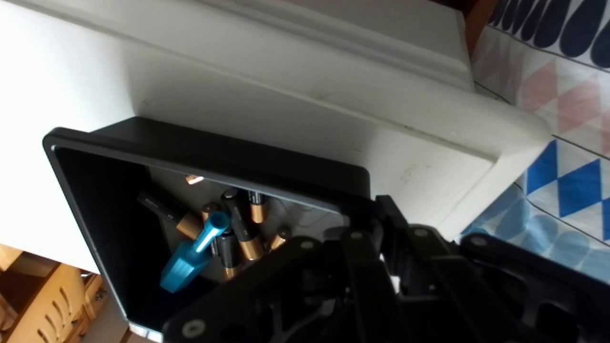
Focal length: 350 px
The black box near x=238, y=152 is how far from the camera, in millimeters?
191 mm
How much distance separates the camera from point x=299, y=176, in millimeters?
176 mm
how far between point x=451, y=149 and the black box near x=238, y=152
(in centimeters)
11.2 cm
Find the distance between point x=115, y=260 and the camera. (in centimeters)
24.2 cm
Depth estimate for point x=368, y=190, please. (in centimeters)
18.0 cm
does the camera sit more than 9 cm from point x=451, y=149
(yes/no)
yes
